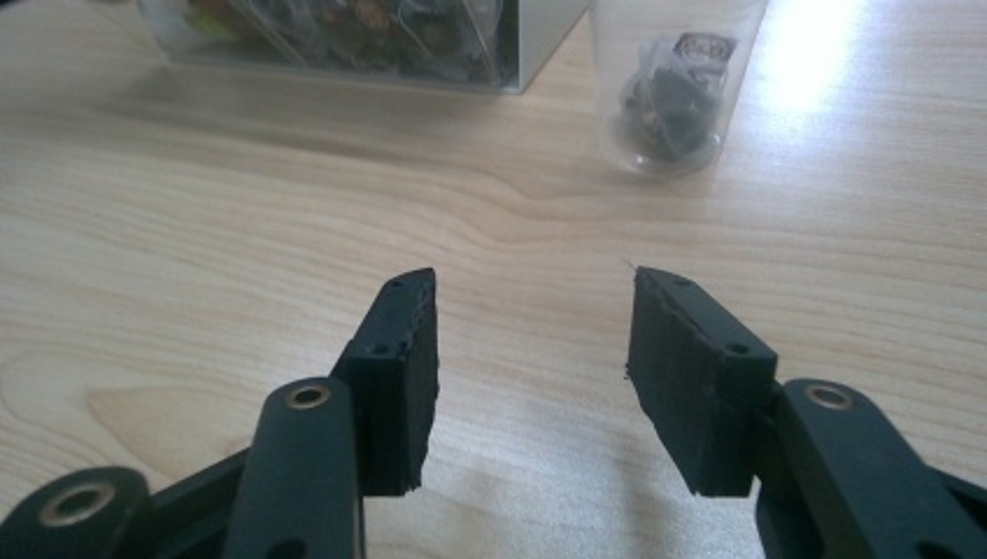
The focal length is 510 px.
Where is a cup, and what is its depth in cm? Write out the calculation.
Location: (673, 45)
Endpoints: (597, 87), (739, 87)
Size in pixels = 739 − 597 = 142 px
True size ≈ 4.8 cm
Distance from the camera = focal length × true size / size in pixels = 510 × 4.8 / 142 = 17.2 cm
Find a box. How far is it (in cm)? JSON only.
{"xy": [473, 45], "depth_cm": 21.9}
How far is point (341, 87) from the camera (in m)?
0.278
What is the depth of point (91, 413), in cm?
15.2
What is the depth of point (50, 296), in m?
0.191
